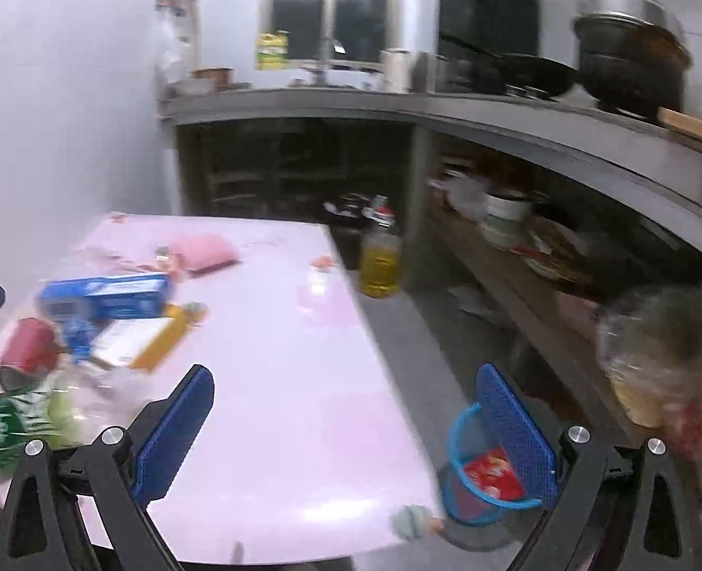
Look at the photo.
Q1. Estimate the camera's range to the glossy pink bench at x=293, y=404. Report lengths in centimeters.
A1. The camera is 28.1 cm from the glossy pink bench at x=293, y=404.

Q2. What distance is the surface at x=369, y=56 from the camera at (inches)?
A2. About 61.2 in.

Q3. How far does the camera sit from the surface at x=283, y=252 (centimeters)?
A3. It's about 54.2 cm away.

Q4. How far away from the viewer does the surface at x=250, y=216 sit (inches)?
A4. It's about 67.7 in away.

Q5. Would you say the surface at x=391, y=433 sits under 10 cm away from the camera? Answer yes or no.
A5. No.

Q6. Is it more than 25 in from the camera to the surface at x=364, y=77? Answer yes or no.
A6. Yes.

